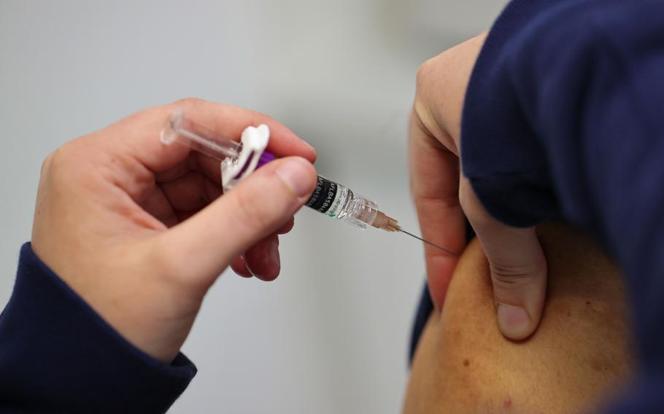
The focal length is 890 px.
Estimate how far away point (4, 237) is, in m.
0.482
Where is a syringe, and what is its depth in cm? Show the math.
Location: (248, 161)
Opposite edges: (167, 124), (456, 255)
Apparent span = sqrt((456 - 167)^2 + (255 - 124)^2) = 317 px
Real span: about 10.8 cm
Distance from the camera = focal length * real span / apparent span = 890 * 10.8 / 317 = 30.3 cm
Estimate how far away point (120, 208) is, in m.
0.292
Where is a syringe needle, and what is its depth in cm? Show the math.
Location: (430, 243)
Opposite edges: (399, 229), (458, 256)
Apparent span = sqrt((458 - 399)^2 + (256 - 229)^2) = 65 px
Real span: about 2.7 cm
Distance from the camera = focal length * real span / apparent span = 890 * 2.7 / 65 = 37.0 cm
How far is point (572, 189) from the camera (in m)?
0.223
